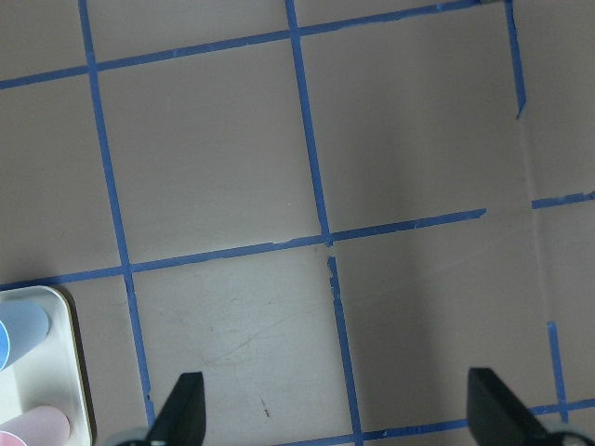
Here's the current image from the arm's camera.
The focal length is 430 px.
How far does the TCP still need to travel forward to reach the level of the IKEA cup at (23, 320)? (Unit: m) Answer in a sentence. Looking down the gripper's axis, the fingertips are behind the IKEA cup at (23, 320) by 0.294 m.
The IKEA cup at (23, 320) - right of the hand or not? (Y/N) N.
